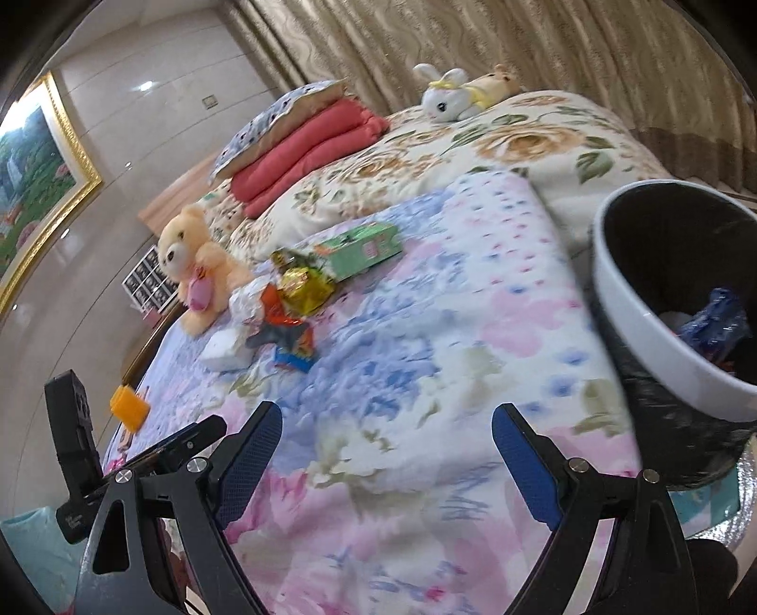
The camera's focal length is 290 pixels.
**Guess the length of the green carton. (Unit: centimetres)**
Best guess, 8.8cm.

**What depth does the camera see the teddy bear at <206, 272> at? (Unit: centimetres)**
The teddy bear at <206, 272> sits about 41.2cm away.

